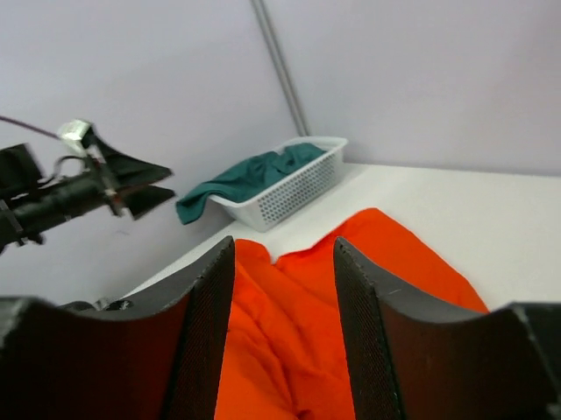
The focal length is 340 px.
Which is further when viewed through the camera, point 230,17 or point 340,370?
point 230,17

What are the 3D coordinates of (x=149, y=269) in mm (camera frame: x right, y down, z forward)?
(-344, 166, 873)

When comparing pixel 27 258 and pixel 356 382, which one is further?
pixel 27 258

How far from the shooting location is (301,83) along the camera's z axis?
97.2cm

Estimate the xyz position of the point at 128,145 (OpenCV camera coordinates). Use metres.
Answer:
(-0.366, -0.143, 0.807)

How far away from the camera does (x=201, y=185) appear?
34.98 inches

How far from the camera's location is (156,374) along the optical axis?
6.6 cm

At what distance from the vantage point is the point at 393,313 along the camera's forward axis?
7.1cm

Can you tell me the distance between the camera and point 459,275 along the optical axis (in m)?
0.491

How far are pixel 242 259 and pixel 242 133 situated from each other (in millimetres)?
443

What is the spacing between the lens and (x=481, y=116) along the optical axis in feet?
2.133

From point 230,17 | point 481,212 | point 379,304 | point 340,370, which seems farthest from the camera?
point 230,17

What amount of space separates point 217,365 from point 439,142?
75.3 cm

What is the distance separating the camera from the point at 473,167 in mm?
714

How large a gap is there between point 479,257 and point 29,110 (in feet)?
2.867

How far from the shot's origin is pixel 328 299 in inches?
21.72

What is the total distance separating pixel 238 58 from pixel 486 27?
0.592 m

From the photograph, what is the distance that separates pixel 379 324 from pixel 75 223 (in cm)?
84.1

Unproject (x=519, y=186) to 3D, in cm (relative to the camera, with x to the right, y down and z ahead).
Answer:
(44.5, -3.5, 64.3)

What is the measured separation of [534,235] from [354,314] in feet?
1.828

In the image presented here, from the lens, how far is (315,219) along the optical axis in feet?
2.670

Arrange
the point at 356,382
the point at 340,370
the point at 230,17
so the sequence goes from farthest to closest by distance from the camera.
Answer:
the point at 230,17 > the point at 340,370 > the point at 356,382

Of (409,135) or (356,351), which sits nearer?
(356,351)
